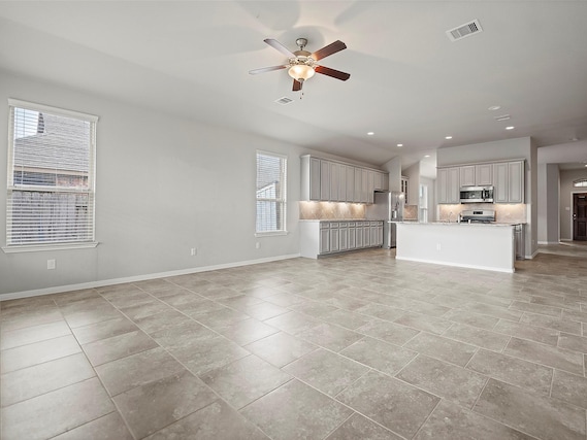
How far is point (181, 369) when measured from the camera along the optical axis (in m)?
2.13

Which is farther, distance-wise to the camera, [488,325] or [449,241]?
[449,241]

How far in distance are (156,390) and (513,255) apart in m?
6.23

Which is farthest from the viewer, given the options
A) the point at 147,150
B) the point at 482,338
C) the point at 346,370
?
the point at 147,150

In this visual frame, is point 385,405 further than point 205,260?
No

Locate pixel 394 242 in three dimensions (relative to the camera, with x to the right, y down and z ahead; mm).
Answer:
(3425, 771, 9974)

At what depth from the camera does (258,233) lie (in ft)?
22.4

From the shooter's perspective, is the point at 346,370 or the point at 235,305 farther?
the point at 235,305

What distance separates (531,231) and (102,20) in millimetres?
9427

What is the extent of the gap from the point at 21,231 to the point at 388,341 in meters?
4.76

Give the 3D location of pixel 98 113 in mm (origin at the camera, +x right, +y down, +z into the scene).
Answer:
(-3002, -1635, 4559)

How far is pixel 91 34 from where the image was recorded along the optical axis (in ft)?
10.3

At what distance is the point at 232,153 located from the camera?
20.7 ft

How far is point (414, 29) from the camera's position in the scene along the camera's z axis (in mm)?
3066

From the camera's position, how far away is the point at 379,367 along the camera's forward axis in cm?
215

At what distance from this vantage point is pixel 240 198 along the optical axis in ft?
21.2

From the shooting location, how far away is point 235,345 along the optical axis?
2512 mm

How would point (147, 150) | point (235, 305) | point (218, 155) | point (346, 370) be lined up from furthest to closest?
point (218, 155), point (147, 150), point (235, 305), point (346, 370)

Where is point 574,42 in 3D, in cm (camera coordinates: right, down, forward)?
(314, -198, 328)

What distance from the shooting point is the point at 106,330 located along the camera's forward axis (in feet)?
9.39

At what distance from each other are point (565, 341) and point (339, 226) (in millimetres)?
5646

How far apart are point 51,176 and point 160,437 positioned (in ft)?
13.8

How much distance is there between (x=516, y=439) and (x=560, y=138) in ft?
28.8
